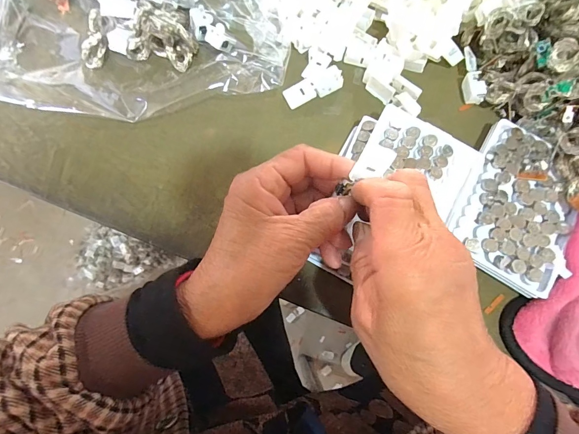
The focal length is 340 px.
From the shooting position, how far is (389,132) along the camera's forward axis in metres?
0.294

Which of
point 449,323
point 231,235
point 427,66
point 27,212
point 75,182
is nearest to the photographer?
point 449,323

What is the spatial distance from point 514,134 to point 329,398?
336mm

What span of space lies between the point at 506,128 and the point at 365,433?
0.339 m

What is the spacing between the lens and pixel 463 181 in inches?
11.51

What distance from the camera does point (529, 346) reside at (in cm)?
26.6

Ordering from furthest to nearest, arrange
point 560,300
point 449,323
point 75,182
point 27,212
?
point 27,212, point 75,182, point 560,300, point 449,323

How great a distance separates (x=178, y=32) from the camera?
30.6 cm

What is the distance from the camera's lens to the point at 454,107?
0.330 metres

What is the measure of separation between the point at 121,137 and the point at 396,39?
0.870 feet

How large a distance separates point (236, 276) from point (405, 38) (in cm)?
26.9

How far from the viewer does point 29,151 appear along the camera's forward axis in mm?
305

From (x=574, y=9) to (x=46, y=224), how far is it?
1.217 m

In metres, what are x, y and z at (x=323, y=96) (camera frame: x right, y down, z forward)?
(0.032, -0.114, 0.329)

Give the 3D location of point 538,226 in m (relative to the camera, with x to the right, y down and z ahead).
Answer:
(0.204, 0.008, 0.281)

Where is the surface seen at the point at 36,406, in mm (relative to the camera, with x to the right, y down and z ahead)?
(-150, 113, 204)

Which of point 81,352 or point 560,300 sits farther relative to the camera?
point 560,300

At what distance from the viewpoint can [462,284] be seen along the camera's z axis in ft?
0.550

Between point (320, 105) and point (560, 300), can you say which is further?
point (320, 105)

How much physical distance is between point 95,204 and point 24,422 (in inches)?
6.28

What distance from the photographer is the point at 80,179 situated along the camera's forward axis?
300 millimetres

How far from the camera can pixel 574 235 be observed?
275 mm

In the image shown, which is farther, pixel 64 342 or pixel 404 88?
pixel 404 88
